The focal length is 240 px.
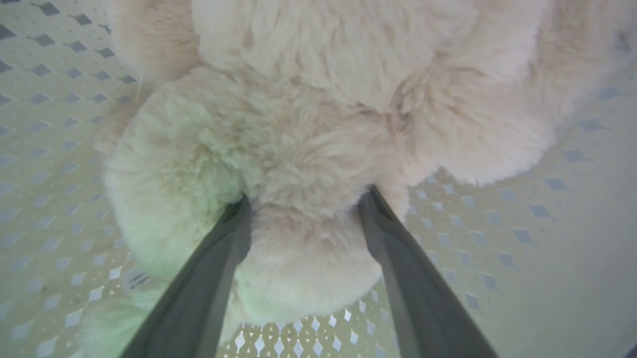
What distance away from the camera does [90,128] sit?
0.163 meters

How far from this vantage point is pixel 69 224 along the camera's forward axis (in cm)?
14.9

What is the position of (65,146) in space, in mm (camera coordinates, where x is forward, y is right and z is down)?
(156, -169, -29)

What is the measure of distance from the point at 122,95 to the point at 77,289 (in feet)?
0.413

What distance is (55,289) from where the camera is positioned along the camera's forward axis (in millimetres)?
124

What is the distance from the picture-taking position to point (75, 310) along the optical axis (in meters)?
0.124

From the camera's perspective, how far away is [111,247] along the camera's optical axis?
0.520 ft

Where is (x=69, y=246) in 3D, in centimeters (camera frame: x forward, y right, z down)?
(14.2, -15.2, 3.5)

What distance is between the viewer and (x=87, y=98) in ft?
0.508

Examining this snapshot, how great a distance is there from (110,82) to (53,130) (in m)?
0.047

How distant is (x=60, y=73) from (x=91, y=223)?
96mm

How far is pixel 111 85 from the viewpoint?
159mm

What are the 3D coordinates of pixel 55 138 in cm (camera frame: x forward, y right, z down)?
(15.1, -17.1, -3.3)

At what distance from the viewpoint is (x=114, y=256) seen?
156mm

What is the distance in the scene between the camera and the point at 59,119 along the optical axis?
15.0 cm
